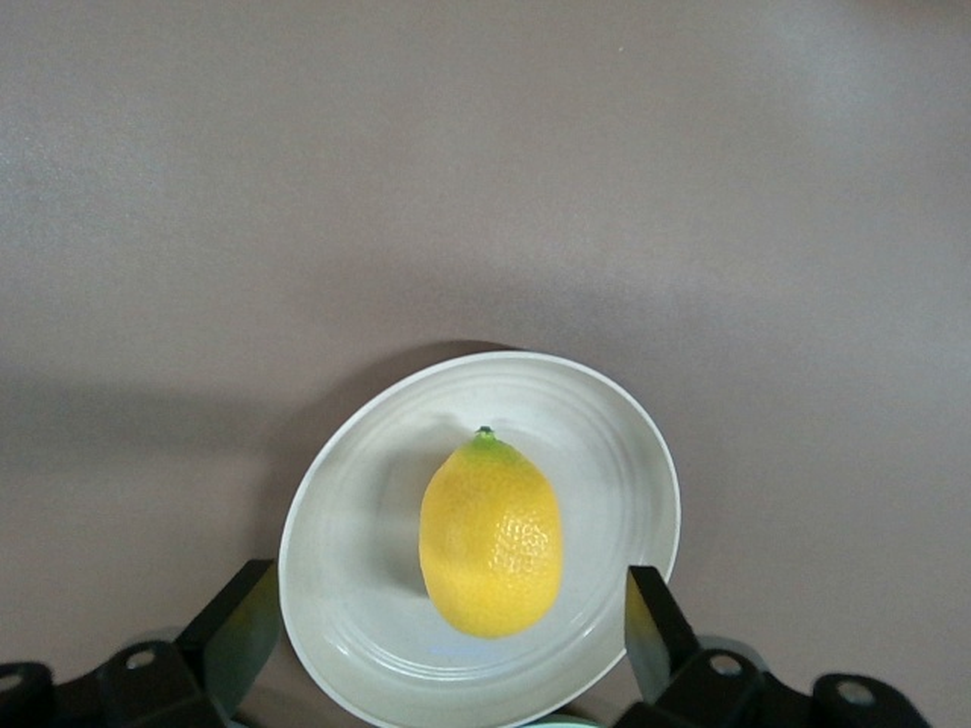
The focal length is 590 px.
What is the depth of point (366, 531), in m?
0.274
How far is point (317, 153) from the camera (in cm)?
24.3
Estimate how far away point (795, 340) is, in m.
0.336
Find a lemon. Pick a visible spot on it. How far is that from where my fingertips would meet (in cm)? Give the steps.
Where the fingertips would meet: at (453, 592), depth ≈ 16.4 cm
Lemon: at (490, 537), depth ≈ 23.3 cm
Ahead = object depth - fingertip depth = 23.3 - 16.4 = 6.9 cm
Right of the fingertips ≈ 1.1 cm
Down from the fingertips ≈ 0.4 cm
Straight-line distance = √(ahead² + right² + down²) = √(6.9² + 1.1² + 0.4²) = 7.0 cm
